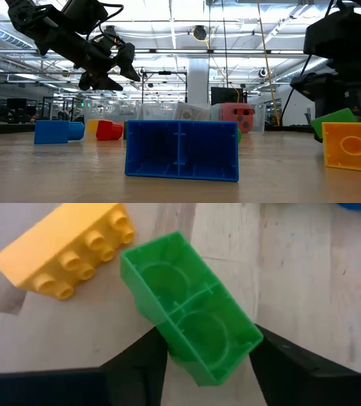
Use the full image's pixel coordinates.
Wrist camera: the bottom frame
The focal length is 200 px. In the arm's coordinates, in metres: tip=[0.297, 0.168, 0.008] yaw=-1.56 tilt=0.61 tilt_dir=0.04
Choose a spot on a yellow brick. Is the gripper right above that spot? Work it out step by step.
Yellow brick: pixel (65, 248)
Spot straight below the gripper: (210, 330)
Error right in the image: about -0.071 m
Error up in the image: about 0.037 m
Image right, in the arm's axes = (cos(yaw), sin(yaw)) = (cos(-1.56), sin(-1.56)) = (0.011, -1.000)
Image up, in the arm's axes = (-sin(yaw), cos(yaw)) = (1.000, 0.011)
Move = error right * image right + error up * image up = -0.071 * (0.011, -1.000) + 0.037 * (1.000, 0.011) = (0.036, 0.071) m
Target = tip + move = (0.297, 0.168) + (0.036, 0.071) = (0.333, 0.239) m
Distance to move = sqrt(0.036^2 + 0.071^2) = 0.080 m
Lined up (within 0.02 m)? 0.080 >= 0.02, so no
